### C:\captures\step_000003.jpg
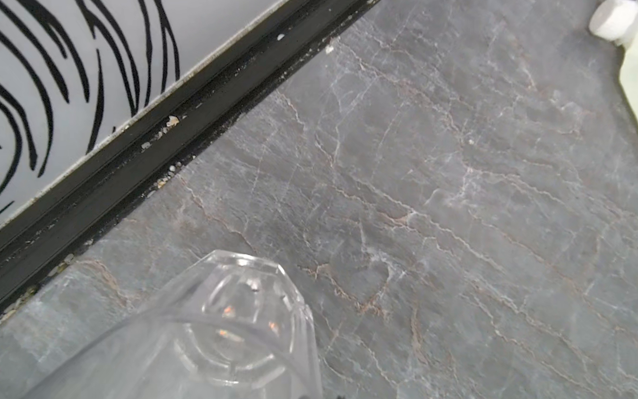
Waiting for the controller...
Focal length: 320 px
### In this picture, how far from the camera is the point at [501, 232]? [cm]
18.1 cm

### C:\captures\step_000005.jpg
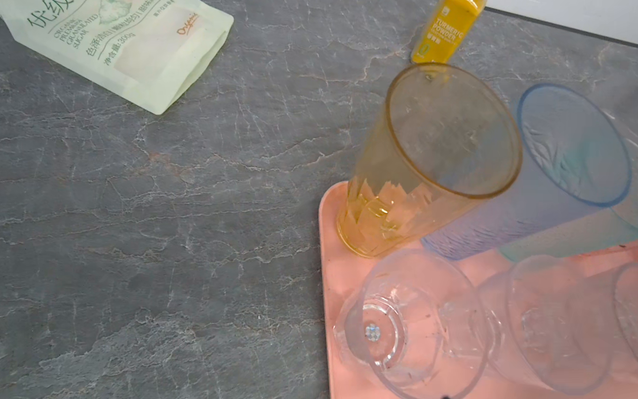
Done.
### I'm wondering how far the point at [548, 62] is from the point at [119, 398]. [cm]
63.0 cm

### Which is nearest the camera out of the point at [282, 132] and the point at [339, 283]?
the point at [339, 283]

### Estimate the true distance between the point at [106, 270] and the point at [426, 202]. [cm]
23.3 cm

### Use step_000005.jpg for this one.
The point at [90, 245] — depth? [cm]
24.2 cm

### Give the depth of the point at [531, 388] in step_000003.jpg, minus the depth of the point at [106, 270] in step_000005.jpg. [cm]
-7.7 cm

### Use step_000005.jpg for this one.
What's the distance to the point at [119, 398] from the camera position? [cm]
20.5 cm

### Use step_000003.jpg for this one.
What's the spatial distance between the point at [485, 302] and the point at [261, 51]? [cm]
21.8 cm

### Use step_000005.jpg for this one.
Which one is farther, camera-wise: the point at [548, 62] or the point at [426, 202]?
the point at [548, 62]

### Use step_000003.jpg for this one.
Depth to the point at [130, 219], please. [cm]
16.0 cm

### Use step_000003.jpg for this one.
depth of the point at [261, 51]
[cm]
24.7 cm

